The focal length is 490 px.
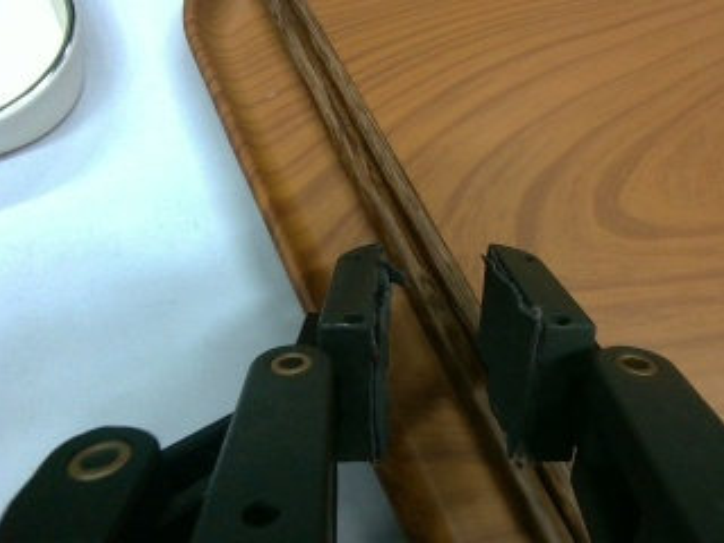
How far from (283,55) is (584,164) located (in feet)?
0.290

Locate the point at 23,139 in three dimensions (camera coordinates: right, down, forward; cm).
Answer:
(-8.6, -3.4, 12.8)

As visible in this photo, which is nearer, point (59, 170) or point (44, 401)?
point (44, 401)

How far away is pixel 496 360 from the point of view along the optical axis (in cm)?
8.4

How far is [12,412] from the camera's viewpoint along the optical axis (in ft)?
0.354

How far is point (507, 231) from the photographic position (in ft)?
0.395

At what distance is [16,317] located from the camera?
115mm

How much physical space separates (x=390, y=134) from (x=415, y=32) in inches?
1.47

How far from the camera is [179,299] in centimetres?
11.9

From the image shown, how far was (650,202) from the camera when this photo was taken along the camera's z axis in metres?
0.125

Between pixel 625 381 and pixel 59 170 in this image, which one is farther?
pixel 59 170

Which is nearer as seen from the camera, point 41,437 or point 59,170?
point 41,437

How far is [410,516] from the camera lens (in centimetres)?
9.6

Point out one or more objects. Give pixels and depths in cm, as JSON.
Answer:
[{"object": "chopsticks", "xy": [385, 204], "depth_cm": 12.1}, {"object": "tray", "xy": [643, 170], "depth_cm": 12.8}]

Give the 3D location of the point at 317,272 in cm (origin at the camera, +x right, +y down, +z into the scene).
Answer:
(-1.0, 0.0, 11.6)

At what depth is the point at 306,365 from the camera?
7.0 cm

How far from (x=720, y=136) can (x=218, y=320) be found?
0.145 m

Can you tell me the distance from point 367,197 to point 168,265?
0.051 meters
